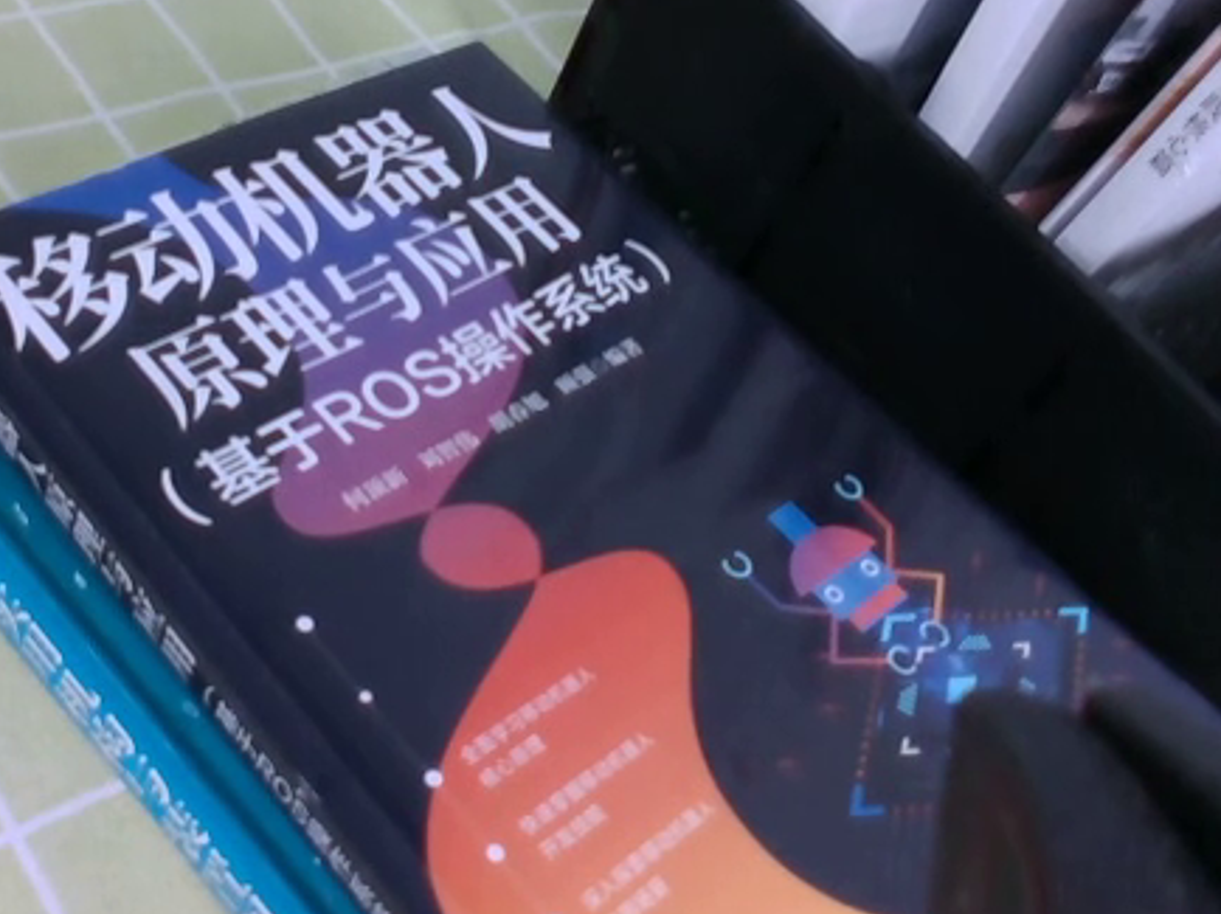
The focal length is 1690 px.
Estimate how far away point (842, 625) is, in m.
0.345
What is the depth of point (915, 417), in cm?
42.4
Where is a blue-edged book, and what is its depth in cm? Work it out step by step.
Position in the image: (9, 546)
Opposite edges: (47, 686), (134, 618)
Apparent span = sqrt((134 - 47)^2 + (686 - 618)^2) = 110 px
Physical span: about 2.2 cm
Distance from the camera = focal length * physical span / apparent span = 1690 * 2.2 / 110 = 33.8 cm
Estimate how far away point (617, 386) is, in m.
0.376
